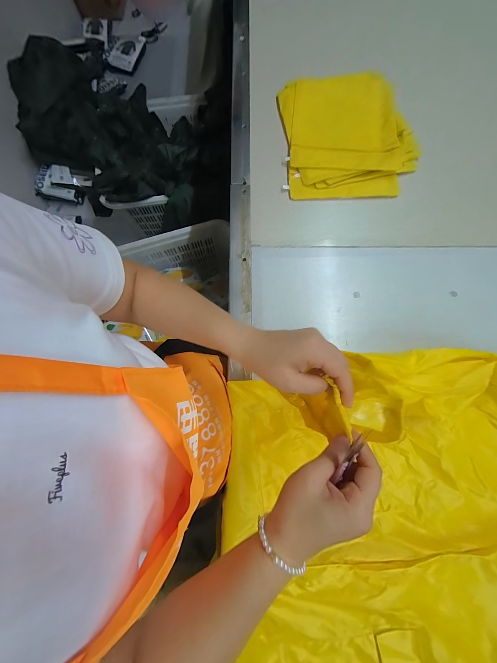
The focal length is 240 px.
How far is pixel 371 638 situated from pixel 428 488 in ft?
0.828

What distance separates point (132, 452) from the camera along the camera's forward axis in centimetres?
19.8

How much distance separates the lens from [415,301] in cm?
52.4

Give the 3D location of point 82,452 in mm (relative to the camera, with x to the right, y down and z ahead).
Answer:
(-114, 84, 163)

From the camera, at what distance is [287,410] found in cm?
46.6

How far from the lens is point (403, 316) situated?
515mm

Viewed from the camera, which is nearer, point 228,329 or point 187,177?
point 228,329

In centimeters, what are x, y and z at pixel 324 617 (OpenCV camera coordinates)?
(12.6, 47.2, 39.1)

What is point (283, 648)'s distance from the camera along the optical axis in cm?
38.4

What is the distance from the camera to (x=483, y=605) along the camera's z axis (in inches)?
15.75

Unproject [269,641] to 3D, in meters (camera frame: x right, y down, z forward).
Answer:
(0.035, 0.508, 0.388)

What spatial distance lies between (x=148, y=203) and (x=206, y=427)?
1.082 metres

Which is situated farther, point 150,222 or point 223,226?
point 150,222

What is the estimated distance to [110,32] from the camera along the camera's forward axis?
1.654m

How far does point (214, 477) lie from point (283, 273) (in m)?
0.424

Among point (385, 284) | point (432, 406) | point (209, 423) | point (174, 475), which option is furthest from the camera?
point (385, 284)

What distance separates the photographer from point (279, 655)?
0.382m

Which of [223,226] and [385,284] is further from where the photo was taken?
[223,226]

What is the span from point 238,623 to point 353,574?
337 mm

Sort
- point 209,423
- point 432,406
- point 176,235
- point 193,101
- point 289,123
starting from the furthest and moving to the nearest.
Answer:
point 193,101 → point 176,235 → point 289,123 → point 432,406 → point 209,423

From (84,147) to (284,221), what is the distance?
126.0cm

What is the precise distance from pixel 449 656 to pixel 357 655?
13.8 centimetres

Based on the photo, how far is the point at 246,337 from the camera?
26.6 centimetres
